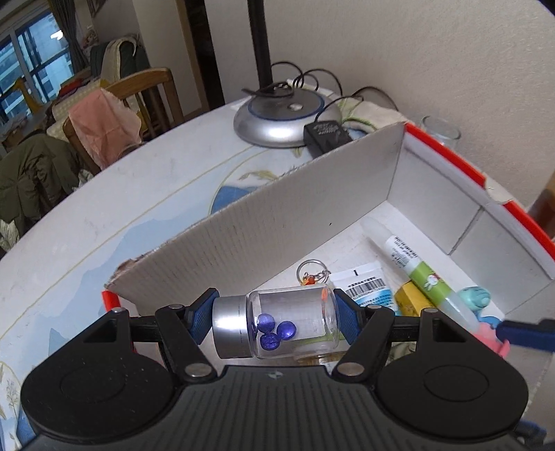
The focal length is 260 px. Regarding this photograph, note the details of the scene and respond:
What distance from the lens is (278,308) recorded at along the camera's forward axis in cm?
12.8

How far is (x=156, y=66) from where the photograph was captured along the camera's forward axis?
1.430 meters

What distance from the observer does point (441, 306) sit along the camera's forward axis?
0.539ft

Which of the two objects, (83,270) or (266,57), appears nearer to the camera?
(83,270)

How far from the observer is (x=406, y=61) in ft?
1.187

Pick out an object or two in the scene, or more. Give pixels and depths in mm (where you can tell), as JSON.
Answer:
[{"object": "small clear glass jar", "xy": [278, 321]}, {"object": "open red-and-white cardboard box", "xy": [312, 205], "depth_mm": 207}]

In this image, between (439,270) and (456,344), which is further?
(439,270)

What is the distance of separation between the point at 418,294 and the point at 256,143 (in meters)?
0.301

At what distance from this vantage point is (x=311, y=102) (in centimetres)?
38.7

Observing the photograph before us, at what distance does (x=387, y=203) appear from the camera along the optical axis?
285 millimetres

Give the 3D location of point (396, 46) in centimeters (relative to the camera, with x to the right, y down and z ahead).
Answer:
(22.7, -34.5, 35.4)

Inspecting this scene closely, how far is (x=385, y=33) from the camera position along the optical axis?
1.149ft

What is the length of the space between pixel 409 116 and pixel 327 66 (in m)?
0.225

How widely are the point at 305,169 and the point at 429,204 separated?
14.8cm

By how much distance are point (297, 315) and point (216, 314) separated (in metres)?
0.039

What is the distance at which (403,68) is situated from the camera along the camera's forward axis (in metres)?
0.376

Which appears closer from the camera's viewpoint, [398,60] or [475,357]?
[475,357]

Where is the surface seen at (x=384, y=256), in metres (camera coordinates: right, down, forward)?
(0.111, 0.026, 0.247)
